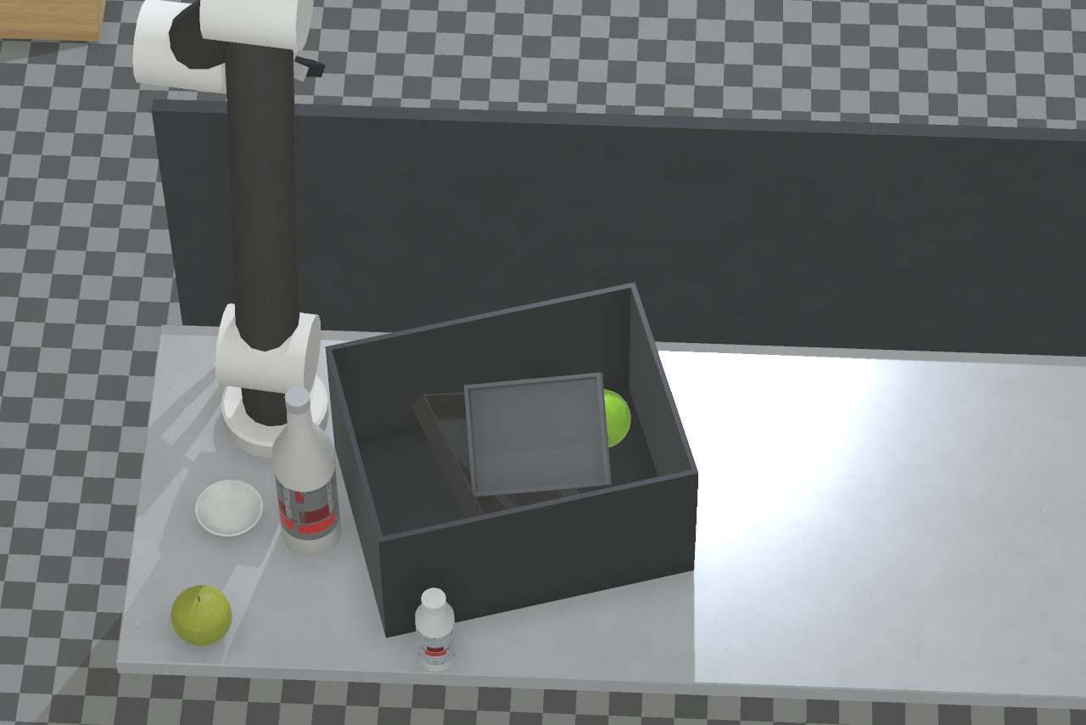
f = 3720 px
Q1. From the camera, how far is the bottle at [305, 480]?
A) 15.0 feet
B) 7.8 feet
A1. A

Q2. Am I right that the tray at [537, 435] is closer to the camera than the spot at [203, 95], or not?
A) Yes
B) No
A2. A

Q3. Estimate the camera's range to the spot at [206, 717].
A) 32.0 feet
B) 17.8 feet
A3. B

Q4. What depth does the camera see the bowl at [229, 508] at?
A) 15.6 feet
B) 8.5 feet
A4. A

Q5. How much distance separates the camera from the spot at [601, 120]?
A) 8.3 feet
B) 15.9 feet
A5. B

